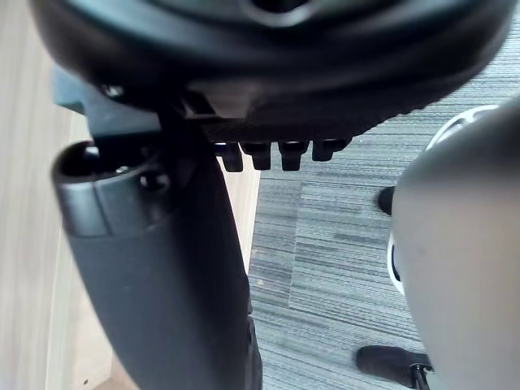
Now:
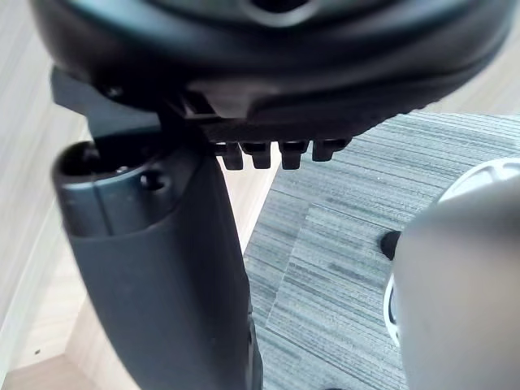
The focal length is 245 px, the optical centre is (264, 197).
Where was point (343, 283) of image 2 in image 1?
[351, 249]
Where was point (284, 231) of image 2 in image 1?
[284, 214]
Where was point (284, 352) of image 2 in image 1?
[312, 325]
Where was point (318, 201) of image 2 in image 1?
[310, 178]
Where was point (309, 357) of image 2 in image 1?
[335, 324]
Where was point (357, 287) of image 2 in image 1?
[365, 249]
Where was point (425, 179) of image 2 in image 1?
[406, 130]
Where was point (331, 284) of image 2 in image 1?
[340, 253]
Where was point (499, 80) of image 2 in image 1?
hidden
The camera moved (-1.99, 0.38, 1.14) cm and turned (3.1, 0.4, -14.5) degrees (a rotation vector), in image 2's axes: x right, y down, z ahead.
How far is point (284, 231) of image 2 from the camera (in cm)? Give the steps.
In image 1: (284, 214)
Lens distortion: small
Corrected for the turn = (284, 214) rotated by (-3.1, -0.4, 14.5) degrees = (276, 232)
Shift in x = 276 - 284 = -8 px, too small to triangulate
Estimated depth ≈ 60.7 cm
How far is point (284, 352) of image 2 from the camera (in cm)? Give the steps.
In image 1: (312, 325)
Lens distortion: small
Corrected for the turn = (312, 325) rotated by (-3.1, -0.4, 14.5) degrees = (275, 350)
Shift in x = 275 - 284 = -9 px, too small to triangulate
Estimated depth ≈ 55.7 cm
